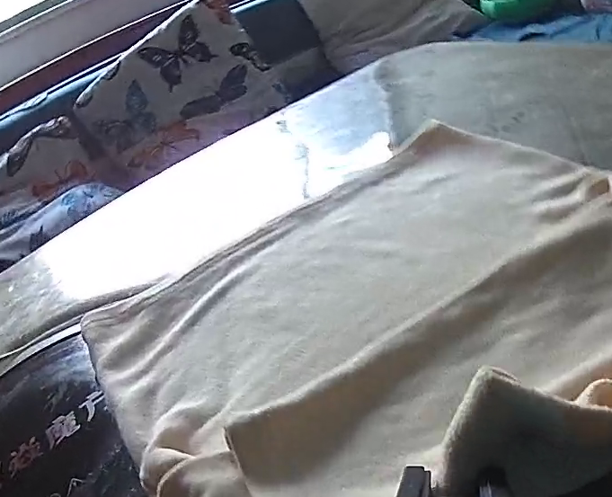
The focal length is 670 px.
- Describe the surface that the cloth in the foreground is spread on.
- It is a smooth, glossy, greyish surface with bright light reflecting off it.
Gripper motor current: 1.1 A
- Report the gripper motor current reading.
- The gripper motor current is 1.1 A.
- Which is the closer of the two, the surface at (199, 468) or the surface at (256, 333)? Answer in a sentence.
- When the surface at (199, 468) and the surface at (256, 333) are compared by distance to the camera, the closer is the surface at (199, 468).
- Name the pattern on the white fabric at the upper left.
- It has a print of butterflies in dark, blue and orange colours.
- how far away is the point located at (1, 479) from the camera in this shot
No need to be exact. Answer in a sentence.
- The depth of the point located at (1, 479) is 31 cm.
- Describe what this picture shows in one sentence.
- A cream-coloured piece of soft cloth lies partly folded on a shiny surface, with butterfly-print fabric and other items in the background near a window.
